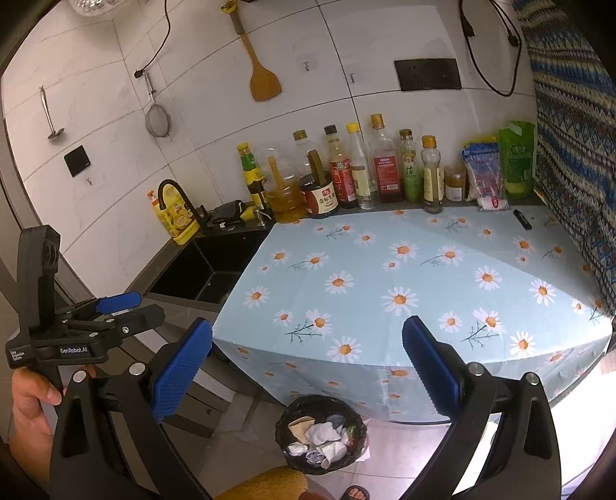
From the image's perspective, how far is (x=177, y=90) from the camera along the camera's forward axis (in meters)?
0.61

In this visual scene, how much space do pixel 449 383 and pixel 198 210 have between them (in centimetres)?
99.2

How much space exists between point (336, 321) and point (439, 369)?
13.47 inches

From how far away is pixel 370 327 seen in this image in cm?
37.1

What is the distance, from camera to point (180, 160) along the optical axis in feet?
2.71

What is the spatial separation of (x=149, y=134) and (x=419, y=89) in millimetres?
1001

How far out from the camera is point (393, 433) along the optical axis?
803 mm

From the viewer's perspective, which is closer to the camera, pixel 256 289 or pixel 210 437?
pixel 256 289

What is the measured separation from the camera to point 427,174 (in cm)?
48.9

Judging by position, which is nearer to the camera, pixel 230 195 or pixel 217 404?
pixel 230 195

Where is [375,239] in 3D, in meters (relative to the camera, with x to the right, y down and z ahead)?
(0.165, -0.037, 0.543)

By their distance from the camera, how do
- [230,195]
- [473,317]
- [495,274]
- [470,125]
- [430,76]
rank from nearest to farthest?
[473,317], [495,274], [430,76], [470,125], [230,195]

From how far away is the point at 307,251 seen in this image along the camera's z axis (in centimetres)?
58.8

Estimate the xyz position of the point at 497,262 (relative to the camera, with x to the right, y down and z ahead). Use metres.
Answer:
(0.387, 0.015, 0.360)

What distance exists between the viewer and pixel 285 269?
0.56 meters

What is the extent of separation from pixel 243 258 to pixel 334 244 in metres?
0.42

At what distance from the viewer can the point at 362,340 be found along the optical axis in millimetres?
358
